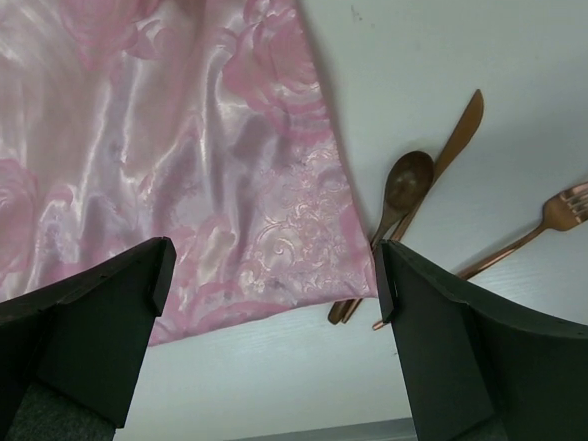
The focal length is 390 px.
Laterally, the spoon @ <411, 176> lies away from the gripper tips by 97 mm to the right.
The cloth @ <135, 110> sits 245 mm from the gripper's fingertips.
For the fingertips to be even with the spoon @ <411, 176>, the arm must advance 120 mm.
